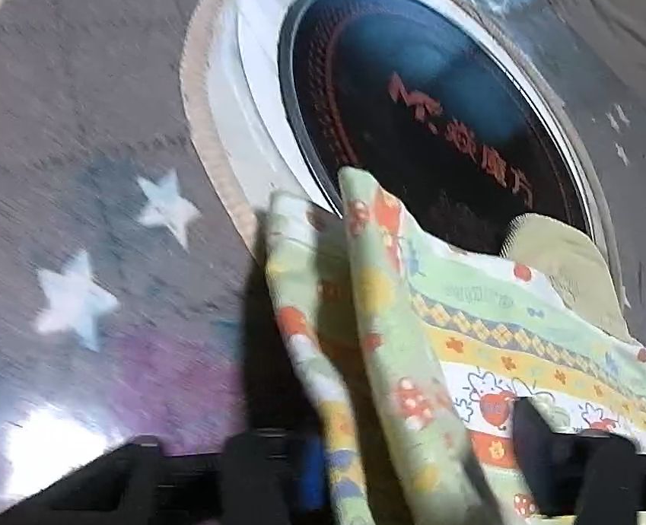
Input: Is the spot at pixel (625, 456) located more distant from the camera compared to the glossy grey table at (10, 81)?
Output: No.
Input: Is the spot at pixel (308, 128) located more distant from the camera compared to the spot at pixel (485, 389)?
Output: Yes.
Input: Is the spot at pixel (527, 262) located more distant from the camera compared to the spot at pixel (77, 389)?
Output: Yes.
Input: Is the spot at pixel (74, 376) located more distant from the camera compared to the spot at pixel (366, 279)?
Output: No.
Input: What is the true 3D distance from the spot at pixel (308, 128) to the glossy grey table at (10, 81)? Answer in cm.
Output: 12.0
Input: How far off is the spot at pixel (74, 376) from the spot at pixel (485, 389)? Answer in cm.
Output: 12.7
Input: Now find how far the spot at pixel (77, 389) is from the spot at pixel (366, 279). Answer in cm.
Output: 8.4
